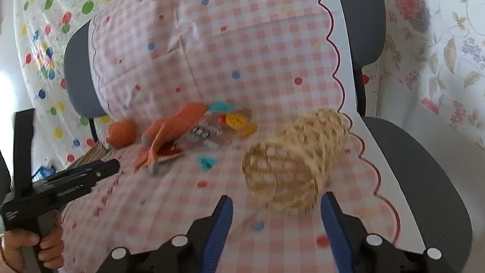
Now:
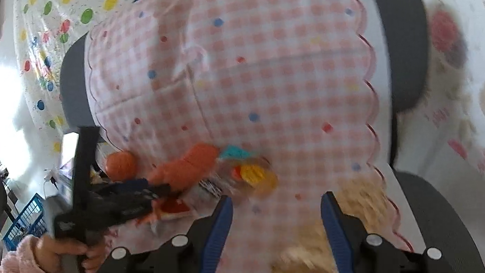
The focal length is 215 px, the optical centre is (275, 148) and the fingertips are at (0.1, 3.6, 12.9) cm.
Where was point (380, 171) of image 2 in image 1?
[349, 116]
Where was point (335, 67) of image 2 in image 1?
[301, 30]
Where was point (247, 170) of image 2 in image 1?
[231, 118]
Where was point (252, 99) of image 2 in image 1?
[233, 60]
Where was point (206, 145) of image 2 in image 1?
[195, 103]
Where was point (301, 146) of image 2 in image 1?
[276, 98]
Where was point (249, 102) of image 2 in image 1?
[231, 63]
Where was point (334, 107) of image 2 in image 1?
[302, 63]
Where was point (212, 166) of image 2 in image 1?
[201, 118]
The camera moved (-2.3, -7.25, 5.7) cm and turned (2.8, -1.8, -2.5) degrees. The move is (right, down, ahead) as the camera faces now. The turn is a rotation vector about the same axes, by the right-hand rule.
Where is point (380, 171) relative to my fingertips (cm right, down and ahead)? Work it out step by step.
Same point in image 1: (349, 116)
Lens distortion: too large to triangulate
Depth ≈ 32.4 cm
Right of the camera ≈ 17.4 cm
Down from the camera ≈ 3.8 cm
Offset = (right, down, depth) − fingertips = (17.4, 3.8, 32.4) − (0.1, 3.6, 12.9) = (17.3, 0.2, 19.5) cm
Between the fingers? no
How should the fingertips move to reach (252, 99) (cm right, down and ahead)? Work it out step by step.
Same point in image 1: (233, 60)
Lens distortion: too large to triangulate
Depth ≈ 31.9 cm
Right of the camera ≈ -3.6 cm
Down from the camera ≈ -7.4 cm
Offset = (right, down, depth) − fingertips = (-3.6, -7.4, 31.9) − (0.1, 3.6, 12.9) = (-3.7, -11.0, 19.0) cm
Between the fingers? no
